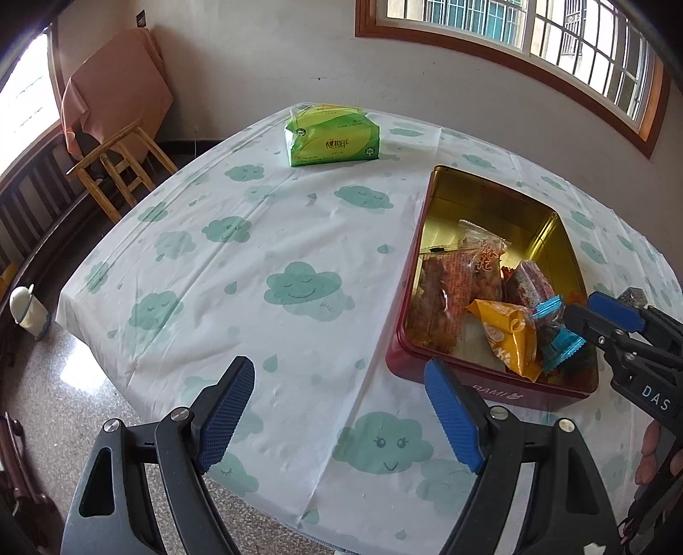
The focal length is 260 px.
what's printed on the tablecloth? green smiling clouds and raindrops
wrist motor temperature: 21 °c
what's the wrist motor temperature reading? the wrist motor is reading 21 °c.
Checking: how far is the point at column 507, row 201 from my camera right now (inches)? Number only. 10.4
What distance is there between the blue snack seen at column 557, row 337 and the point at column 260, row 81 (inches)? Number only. 66.8
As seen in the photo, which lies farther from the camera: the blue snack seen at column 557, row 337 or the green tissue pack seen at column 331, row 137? green tissue pack
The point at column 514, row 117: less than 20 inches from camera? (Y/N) N
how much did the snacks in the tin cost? i can't tell what they cost from a photo.
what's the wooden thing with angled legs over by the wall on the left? it looks like a wooden stool or chair that's tipped over.
